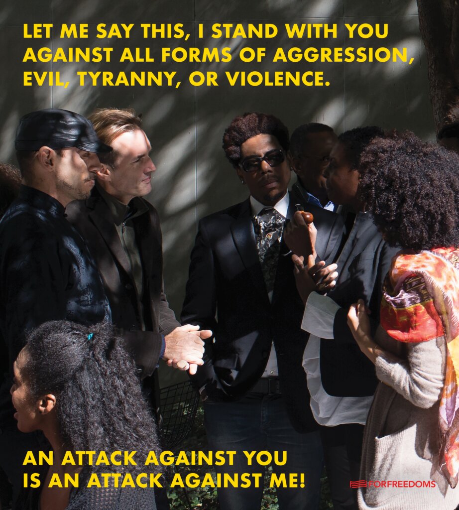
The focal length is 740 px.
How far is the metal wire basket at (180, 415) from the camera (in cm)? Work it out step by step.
Opposite edges: (179, 382), (180, 445)
Actual span ≈ 33.3 cm
Apparent span = √((180 − 179)² + (445 − 382)²) = 63 px
Depth = focal length × actual span / apparent span = 740 × 33.3 / 63 = 391.1 cm
